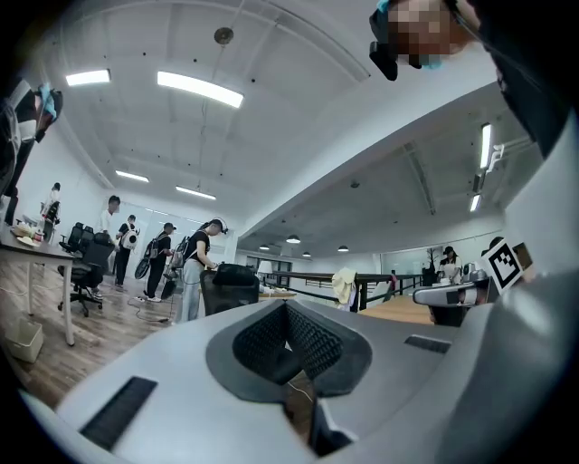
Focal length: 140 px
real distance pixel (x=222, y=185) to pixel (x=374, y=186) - 4.6 m
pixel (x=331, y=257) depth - 7.3 m
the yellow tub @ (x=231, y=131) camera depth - yellow tub not found
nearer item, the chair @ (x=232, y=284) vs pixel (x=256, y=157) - the chair @ (x=232, y=284)
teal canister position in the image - can't see any teal canister
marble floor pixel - marble floor not found
